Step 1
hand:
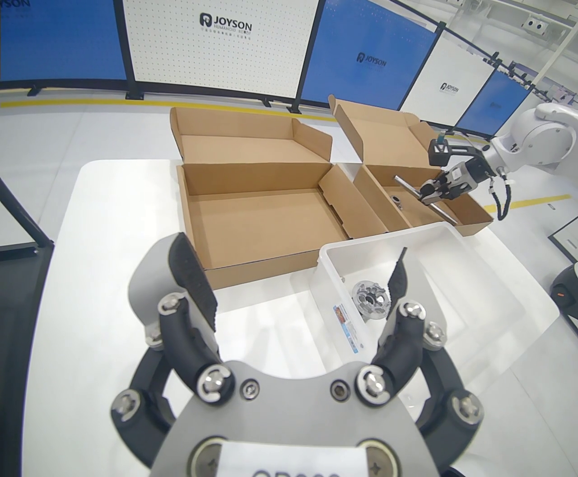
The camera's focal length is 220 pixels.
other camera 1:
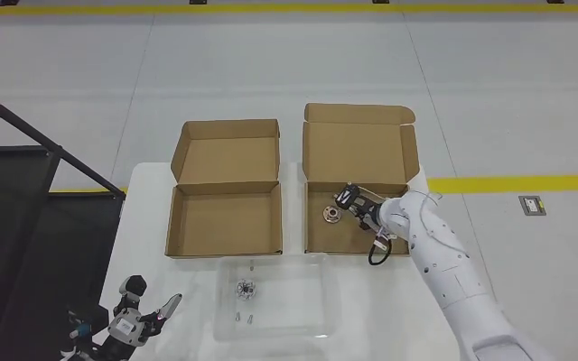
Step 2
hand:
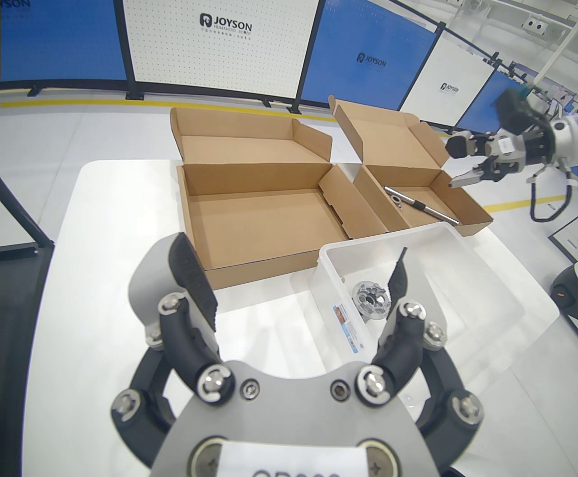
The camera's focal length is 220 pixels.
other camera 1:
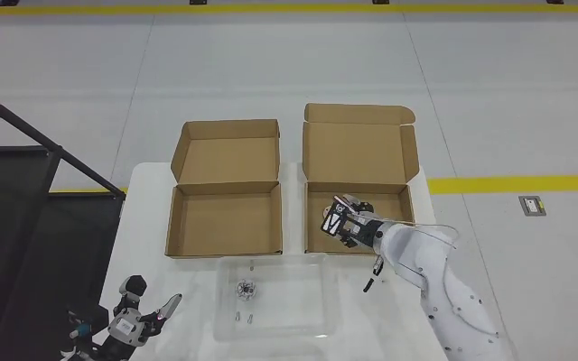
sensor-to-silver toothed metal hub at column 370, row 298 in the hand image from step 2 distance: 32.7 centimeters
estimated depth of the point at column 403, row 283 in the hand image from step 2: 9.7 centimeters
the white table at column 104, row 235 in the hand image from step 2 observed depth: 34.4 centimeters
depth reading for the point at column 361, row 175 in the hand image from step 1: 51.6 centimeters
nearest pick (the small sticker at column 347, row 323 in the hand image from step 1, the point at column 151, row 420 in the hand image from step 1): The point at column 151, row 420 in the hand image from step 1
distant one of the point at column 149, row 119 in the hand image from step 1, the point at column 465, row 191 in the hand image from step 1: The point at column 149, row 119 in the hand image from step 1
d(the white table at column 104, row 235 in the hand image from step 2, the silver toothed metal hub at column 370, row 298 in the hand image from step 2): 43.9 centimeters
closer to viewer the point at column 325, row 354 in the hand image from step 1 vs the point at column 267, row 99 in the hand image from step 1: The point at column 325, row 354 in the hand image from step 1
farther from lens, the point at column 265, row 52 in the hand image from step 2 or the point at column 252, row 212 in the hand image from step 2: The point at column 265, row 52 in the hand image from step 2
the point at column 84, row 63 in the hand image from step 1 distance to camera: 144.6 centimeters
